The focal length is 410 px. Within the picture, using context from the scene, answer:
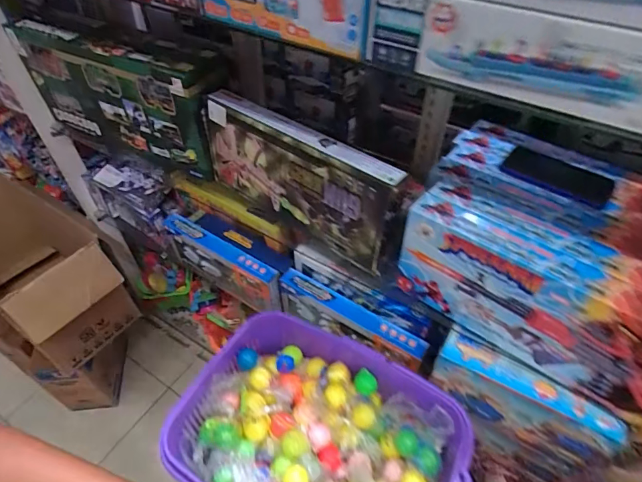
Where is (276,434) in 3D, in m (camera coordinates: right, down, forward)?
(-0.069, 0.301, 0.642)

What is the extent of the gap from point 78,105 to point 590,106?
107.5 centimetres

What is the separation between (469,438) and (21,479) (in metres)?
0.528

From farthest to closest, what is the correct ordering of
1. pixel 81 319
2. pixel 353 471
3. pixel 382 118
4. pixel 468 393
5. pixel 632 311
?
pixel 81 319
pixel 382 118
pixel 468 393
pixel 353 471
pixel 632 311

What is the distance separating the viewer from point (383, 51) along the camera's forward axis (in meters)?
0.455

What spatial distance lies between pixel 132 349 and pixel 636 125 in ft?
5.439

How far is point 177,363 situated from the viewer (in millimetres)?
1563

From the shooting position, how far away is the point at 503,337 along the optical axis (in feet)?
2.147

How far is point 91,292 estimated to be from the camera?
1074 mm

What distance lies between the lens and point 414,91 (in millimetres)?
850

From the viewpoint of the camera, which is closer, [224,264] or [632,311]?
[632,311]

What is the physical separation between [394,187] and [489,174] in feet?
0.541

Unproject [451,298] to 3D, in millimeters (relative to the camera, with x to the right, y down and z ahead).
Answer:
(212, 93, 669)

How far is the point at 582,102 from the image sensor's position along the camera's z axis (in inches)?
15.04

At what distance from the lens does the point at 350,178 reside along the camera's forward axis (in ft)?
2.184

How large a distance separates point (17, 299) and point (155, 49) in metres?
0.673

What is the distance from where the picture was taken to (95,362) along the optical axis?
1359 millimetres

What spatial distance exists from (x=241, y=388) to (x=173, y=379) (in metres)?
0.997

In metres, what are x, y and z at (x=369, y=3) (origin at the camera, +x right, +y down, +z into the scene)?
(0.050, -0.243, 0.421)

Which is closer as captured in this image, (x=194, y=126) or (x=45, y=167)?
(x=194, y=126)

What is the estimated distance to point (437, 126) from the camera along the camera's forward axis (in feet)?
2.621

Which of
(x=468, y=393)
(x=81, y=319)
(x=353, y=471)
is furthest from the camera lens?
(x=81, y=319)

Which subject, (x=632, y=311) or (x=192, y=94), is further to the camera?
(x=192, y=94)
